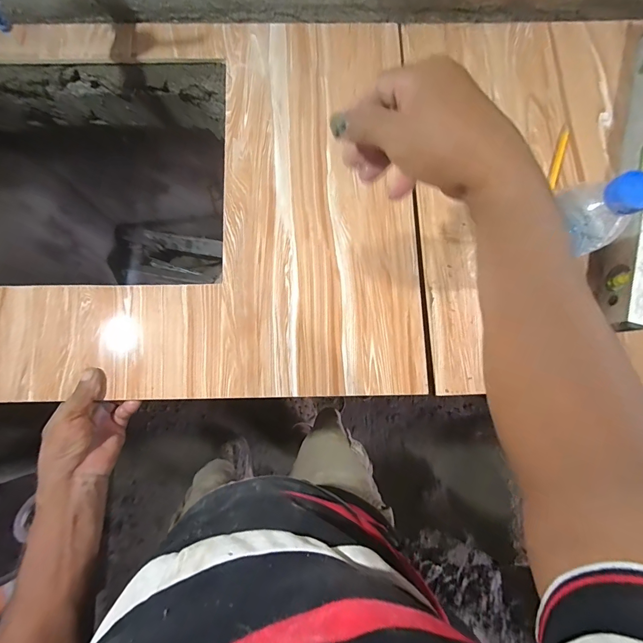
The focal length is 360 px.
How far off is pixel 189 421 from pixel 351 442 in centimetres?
81.1

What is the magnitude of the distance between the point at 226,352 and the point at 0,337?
28.5cm

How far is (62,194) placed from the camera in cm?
96.2

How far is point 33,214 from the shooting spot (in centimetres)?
90.0

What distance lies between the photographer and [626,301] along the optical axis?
1.558ft

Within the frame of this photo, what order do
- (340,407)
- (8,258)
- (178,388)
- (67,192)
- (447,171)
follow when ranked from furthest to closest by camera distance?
(340,407) → (67,192) → (8,258) → (178,388) → (447,171)

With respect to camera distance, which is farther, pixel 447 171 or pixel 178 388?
pixel 178 388

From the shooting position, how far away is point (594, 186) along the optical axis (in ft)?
1.088

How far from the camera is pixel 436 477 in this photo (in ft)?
4.459

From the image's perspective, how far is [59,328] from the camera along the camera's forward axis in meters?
0.425

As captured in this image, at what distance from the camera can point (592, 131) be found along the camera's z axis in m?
0.558

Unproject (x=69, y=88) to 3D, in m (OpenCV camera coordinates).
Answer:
(-0.403, -0.370, 0.534)

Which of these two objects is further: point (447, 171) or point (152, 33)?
point (152, 33)

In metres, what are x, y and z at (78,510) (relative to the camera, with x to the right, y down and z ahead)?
(-0.255, 0.197, 0.356)

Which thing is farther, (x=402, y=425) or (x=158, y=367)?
(x=402, y=425)

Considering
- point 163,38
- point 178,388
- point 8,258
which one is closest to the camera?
point 178,388

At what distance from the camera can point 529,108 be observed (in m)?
0.558

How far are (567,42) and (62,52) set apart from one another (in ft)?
2.510

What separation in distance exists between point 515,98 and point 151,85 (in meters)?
0.552

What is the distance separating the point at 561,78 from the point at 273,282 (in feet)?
1.756

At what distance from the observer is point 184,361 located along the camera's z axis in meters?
0.430

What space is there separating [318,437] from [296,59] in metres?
0.728

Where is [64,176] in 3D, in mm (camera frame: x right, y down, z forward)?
(-717, -400, 931)
